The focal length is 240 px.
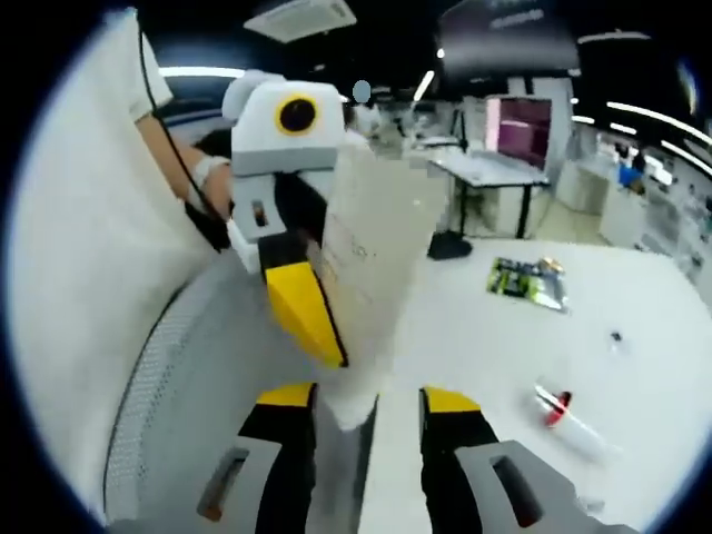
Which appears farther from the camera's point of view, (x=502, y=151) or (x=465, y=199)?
(x=465, y=199)

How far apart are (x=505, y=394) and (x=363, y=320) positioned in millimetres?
239

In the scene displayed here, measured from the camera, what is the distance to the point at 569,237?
186.2 cm

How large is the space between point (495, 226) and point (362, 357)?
213.8 centimetres

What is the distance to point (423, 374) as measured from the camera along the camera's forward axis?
10.15 inches

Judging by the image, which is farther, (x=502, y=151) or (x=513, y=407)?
(x=502, y=151)

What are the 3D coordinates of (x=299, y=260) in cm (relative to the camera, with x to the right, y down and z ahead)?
(-3.0, -0.8, 9.8)

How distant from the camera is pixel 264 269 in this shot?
9.5 cm

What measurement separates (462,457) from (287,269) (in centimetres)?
9.6

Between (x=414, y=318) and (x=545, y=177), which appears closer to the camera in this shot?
(x=414, y=318)

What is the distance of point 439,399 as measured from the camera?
95mm

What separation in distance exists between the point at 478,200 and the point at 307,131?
2301 millimetres

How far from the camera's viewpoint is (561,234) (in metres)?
1.927

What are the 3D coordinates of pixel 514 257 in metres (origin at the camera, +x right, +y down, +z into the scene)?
(0.299, -0.044, 0.424)

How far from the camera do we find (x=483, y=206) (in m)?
1.974

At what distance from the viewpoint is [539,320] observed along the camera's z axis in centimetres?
28.8

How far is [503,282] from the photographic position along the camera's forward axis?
36.7 cm

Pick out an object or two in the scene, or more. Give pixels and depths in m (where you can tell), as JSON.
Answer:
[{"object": "green sachet", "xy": [528, 280], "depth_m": 0.356}, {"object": "white shirt", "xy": [78, 278]}, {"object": "grey mesh chair", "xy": [190, 367]}, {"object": "small dark tag", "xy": [615, 334]}, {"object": "red-capped tube", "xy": [567, 414]}]
